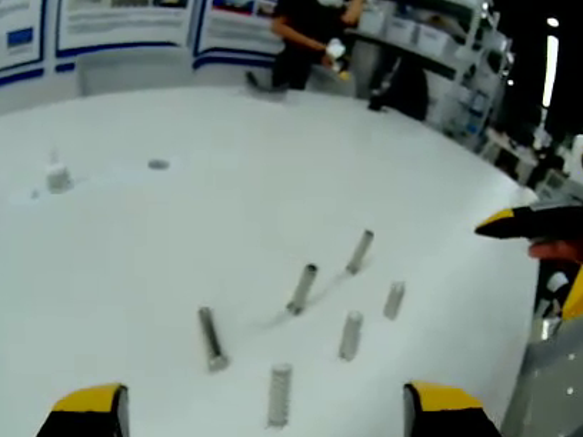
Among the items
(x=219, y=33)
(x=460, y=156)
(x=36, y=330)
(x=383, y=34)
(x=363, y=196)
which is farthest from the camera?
(x=383, y=34)

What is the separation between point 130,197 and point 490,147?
597.7 centimetres

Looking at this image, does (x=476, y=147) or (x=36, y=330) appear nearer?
(x=36, y=330)

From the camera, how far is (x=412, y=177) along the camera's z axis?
2.380 ft

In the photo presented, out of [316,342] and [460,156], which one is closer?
[316,342]

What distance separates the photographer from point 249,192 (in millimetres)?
456

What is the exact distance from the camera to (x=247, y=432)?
0.589ft

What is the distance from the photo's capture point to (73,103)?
2.232ft

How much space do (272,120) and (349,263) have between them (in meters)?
0.565

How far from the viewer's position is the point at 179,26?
1.743m

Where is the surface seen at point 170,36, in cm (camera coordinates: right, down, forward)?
(-80.7, -131.7, 175.1)

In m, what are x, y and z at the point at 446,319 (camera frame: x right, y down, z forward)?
(0.198, 0.121, 0.332)

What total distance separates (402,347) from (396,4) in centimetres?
424.4

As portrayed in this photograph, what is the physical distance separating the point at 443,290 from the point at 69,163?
618 mm

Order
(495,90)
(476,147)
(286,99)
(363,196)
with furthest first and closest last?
(476,147) → (495,90) → (286,99) → (363,196)

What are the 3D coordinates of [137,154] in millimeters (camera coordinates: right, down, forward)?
(-266, -117, 478)

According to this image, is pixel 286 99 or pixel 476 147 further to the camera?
pixel 476 147

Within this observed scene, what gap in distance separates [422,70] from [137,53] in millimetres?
2117

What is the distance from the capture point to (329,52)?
134.0 centimetres

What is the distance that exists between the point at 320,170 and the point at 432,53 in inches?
88.01

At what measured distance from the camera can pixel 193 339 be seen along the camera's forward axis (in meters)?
0.234

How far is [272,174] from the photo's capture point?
52.3 cm

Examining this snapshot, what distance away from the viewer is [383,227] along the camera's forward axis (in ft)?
1.551
